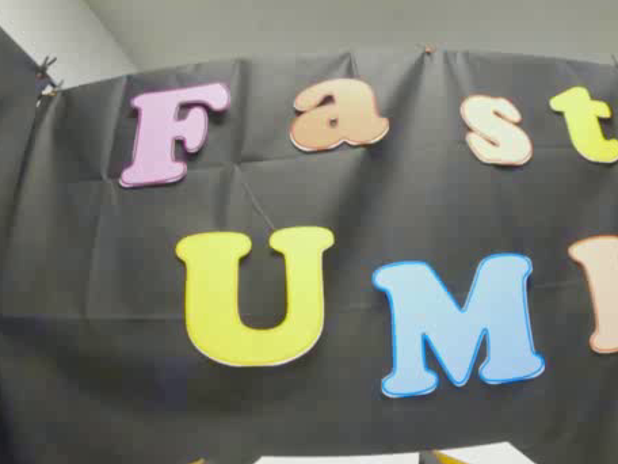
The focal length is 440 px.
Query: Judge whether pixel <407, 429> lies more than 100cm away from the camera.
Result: No.
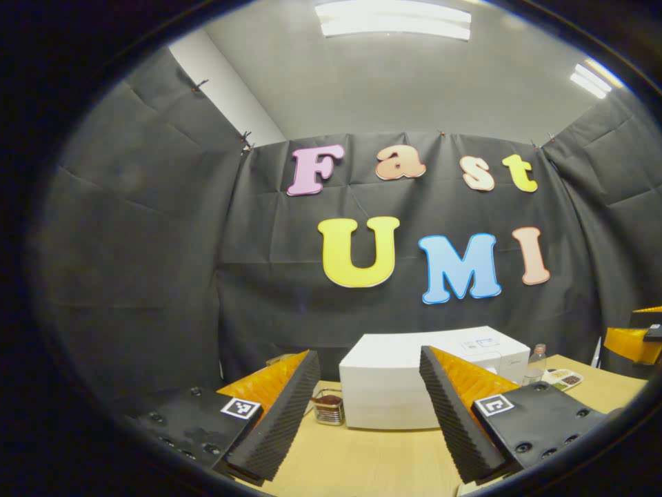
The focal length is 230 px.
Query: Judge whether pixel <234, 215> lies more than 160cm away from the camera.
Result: No.
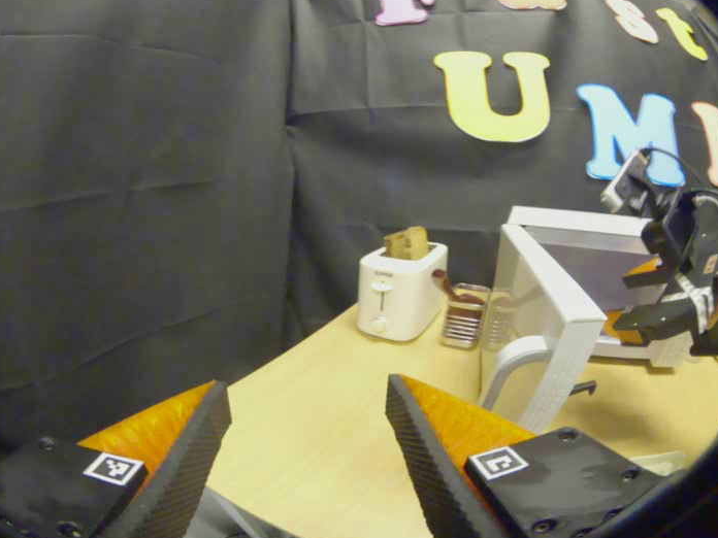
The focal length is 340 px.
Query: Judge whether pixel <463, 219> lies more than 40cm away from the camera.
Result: Yes.
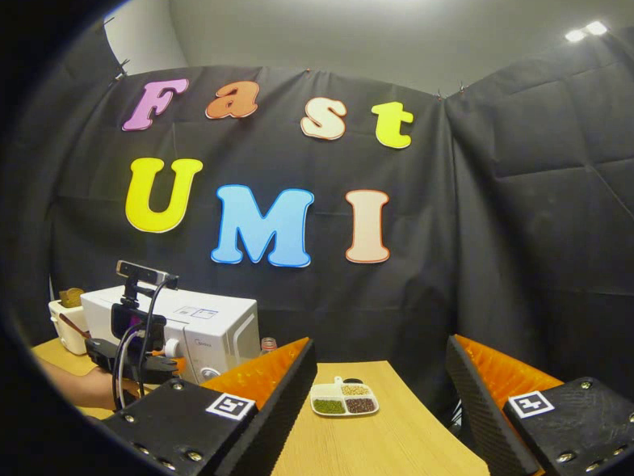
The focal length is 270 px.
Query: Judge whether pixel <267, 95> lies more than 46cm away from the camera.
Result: Yes.
